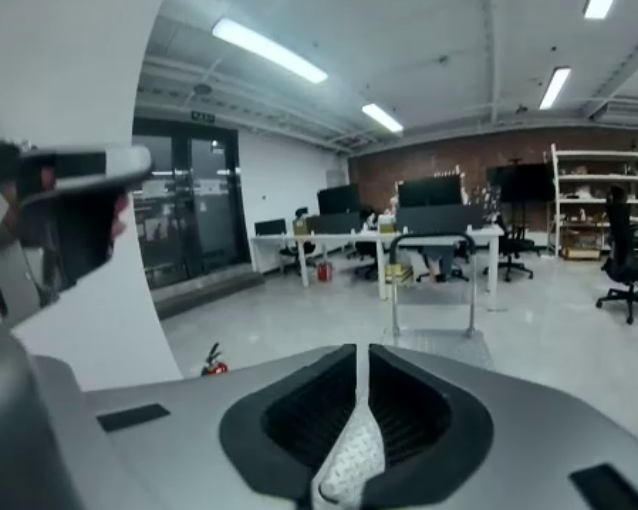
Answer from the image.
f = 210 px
| the spot at pixel (532, 347) ↔ the cart at pixel (439, 345) distance (meters) | 0.7 |
| the spot at pixel (402, 213) distance to camera (meters) | 1.8 |
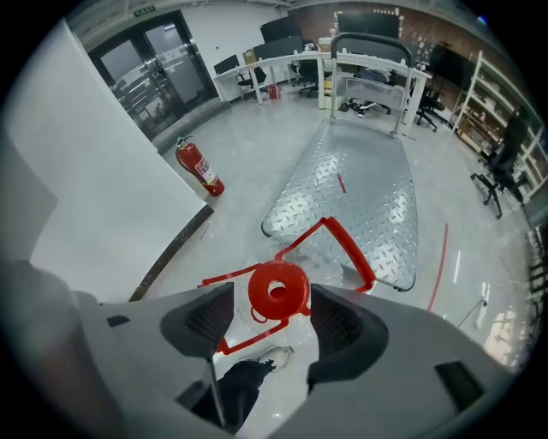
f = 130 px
| the spot at pixel (300, 168) ↔ the spot at pixel (242, 249) distance (meters) | 0.5 |
| the spot at pixel (357, 146) distance to camera (meters) | 0.6 |
